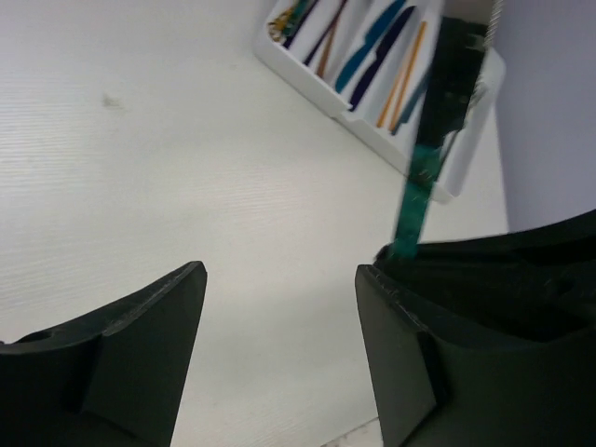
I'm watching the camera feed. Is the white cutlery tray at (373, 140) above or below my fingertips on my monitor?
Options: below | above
above
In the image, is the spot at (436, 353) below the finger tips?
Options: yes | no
yes
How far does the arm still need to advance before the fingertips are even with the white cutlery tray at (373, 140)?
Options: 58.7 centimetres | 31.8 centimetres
31.8 centimetres
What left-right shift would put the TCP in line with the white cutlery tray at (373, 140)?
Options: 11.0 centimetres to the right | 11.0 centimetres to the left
11.0 centimetres to the right
